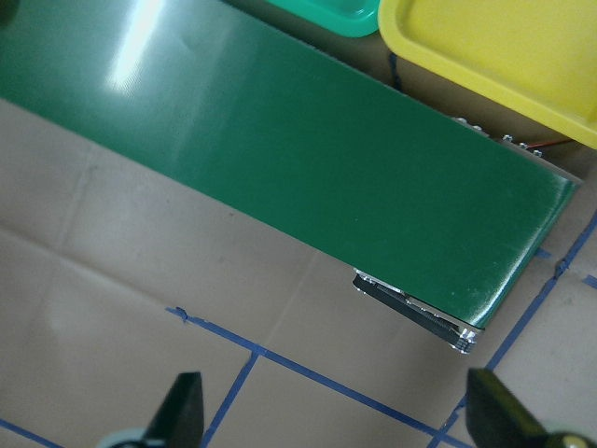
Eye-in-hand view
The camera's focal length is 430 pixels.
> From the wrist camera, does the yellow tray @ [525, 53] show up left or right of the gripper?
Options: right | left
right
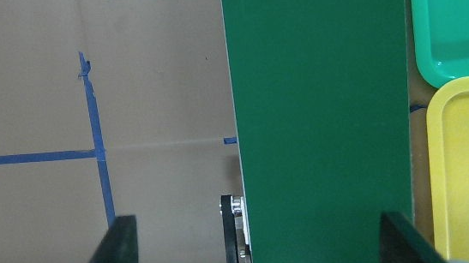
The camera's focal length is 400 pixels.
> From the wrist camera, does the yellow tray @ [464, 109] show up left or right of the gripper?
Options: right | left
right
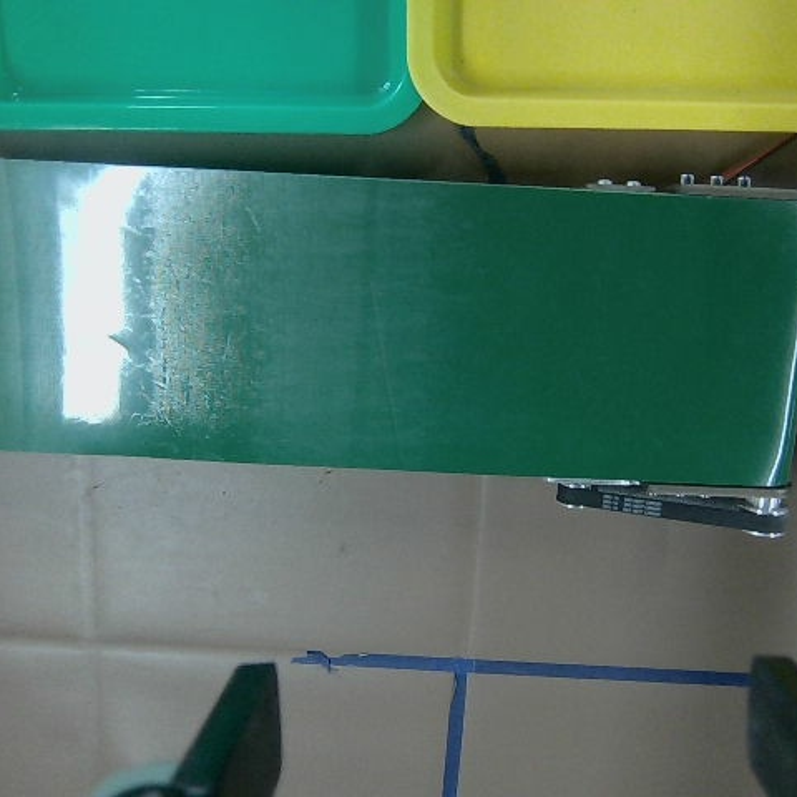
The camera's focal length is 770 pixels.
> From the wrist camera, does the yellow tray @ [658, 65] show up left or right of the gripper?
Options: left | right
right
